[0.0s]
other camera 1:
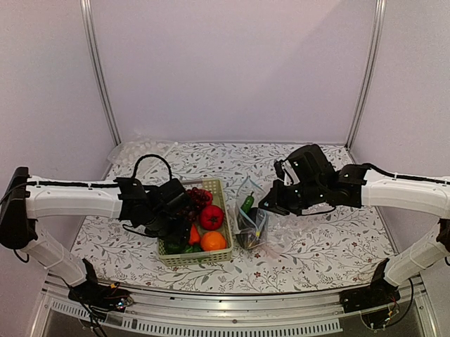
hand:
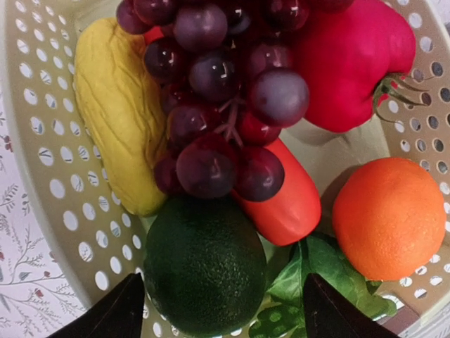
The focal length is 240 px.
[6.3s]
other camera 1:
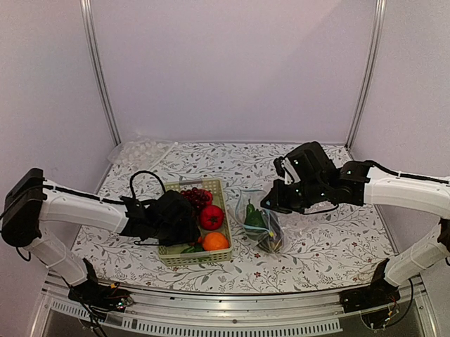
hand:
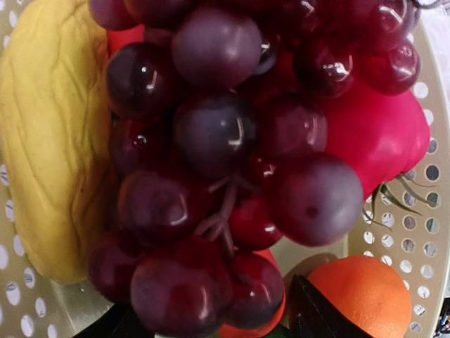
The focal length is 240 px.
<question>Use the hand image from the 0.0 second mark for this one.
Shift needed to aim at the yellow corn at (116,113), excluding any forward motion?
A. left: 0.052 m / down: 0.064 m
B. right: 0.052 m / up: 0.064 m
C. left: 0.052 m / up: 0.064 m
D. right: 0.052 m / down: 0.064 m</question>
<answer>C</answer>
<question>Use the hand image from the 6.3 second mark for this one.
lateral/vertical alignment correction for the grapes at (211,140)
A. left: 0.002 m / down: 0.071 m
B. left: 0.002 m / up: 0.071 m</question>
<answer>B</answer>
